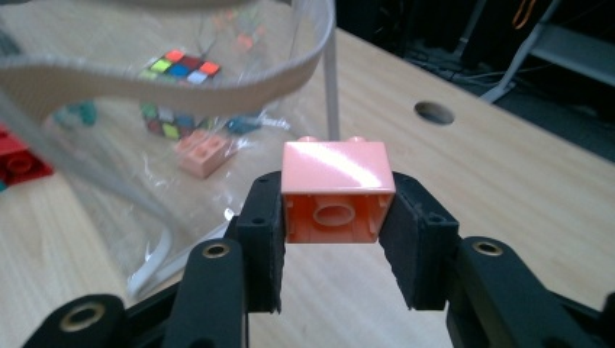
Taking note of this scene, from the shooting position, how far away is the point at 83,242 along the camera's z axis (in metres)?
0.223

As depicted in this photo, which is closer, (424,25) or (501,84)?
(501,84)

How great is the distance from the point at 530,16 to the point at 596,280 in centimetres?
178.2

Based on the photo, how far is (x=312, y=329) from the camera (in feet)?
0.658

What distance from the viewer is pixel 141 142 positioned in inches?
11.70

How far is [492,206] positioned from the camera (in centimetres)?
29.2

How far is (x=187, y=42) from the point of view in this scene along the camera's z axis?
1.456 ft

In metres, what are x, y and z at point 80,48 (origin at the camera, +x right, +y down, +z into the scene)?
(-0.291, -0.161, 0.402)

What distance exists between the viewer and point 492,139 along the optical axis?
365 millimetres

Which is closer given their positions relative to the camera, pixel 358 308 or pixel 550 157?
pixel 358 308

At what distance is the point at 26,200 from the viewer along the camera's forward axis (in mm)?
241

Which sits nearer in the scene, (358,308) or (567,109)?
(358,308)

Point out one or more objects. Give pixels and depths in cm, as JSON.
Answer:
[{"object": "small salmon-pink plastic building brick", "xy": [337, 190], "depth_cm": 8.5}]

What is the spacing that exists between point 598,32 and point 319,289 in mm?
2011

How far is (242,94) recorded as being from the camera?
12.3 centimetres

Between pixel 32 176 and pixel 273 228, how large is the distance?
280 mm

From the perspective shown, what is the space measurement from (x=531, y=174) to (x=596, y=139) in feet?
5.731

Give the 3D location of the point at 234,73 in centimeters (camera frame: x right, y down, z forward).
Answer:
(-9.0, -12.5, 39.0)
